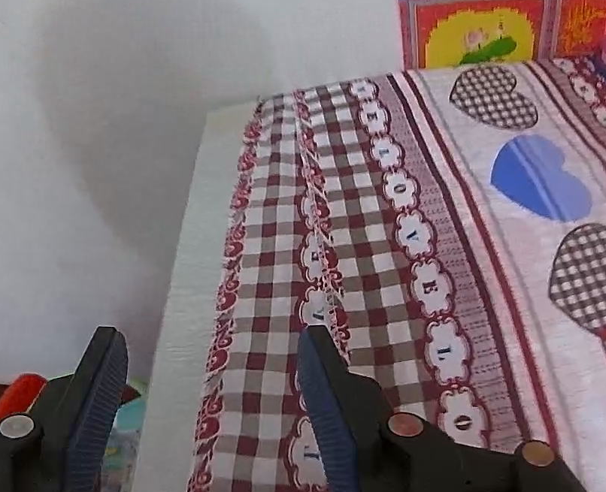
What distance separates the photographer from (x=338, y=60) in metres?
0.385

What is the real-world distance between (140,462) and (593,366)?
0.241 m

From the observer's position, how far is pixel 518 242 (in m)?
0.261

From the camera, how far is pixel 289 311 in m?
0.259

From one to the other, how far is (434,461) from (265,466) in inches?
5.84

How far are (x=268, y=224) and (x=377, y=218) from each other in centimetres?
7.0

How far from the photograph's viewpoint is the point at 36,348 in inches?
32.06

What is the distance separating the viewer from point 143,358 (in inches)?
32.29

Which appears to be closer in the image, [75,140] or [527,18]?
[527,18]

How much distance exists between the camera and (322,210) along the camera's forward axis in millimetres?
298

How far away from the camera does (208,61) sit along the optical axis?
37.9 centimetres

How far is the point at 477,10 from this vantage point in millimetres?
343

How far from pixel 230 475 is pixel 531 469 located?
16.4 cm

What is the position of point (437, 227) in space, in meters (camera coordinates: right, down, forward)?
(0.083, -0.011, 0.278)

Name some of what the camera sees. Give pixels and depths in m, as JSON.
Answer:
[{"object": "checked tablecloth", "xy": [364, 300], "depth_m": 0.256}]

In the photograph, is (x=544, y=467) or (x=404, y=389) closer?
(x=544, y=467)

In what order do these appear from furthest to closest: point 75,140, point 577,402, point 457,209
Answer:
point 75,140
point 457,209
point 577,402

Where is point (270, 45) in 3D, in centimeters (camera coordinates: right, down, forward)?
(-2.4, -17.1, 37.1)
